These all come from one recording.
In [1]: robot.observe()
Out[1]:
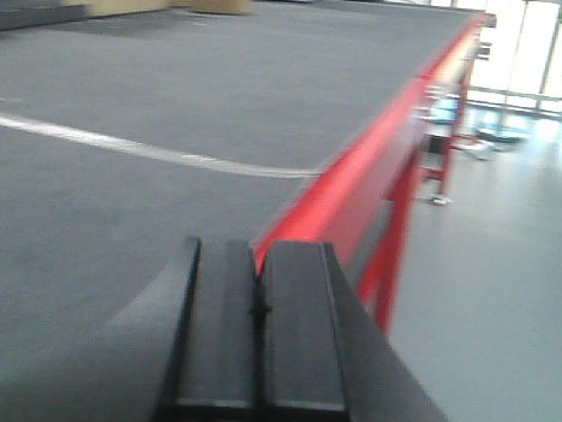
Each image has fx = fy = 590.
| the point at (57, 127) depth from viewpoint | 25.4 in |
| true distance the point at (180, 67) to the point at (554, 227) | 78.4 in |
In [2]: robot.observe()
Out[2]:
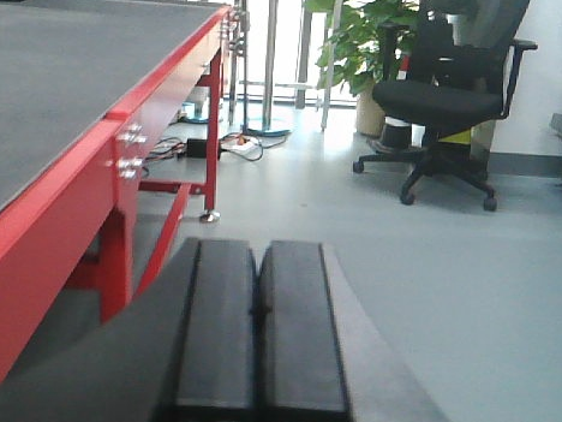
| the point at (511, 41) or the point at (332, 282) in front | the point at (332, 282) |
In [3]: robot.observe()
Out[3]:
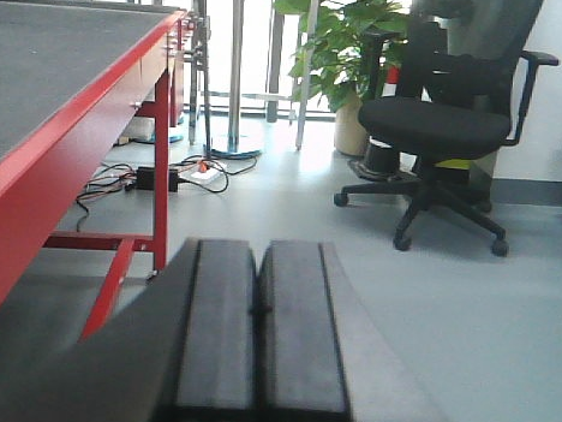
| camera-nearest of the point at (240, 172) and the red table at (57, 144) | the red table at (57, 144) |
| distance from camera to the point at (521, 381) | 62.4 in |
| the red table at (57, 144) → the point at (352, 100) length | 97.6 in |
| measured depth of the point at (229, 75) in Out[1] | 38.8 in |
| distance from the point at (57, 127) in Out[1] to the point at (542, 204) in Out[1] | 99.5 in |
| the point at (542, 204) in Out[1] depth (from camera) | 107.8 in |
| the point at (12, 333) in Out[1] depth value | 12.2 in |
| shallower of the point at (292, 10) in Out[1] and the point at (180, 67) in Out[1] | the point at (180, 67) in Out[1] |
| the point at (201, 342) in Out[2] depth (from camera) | 3.5 in |
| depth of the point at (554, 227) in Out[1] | 98.6 in |
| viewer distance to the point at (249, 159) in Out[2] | 121.6 in |
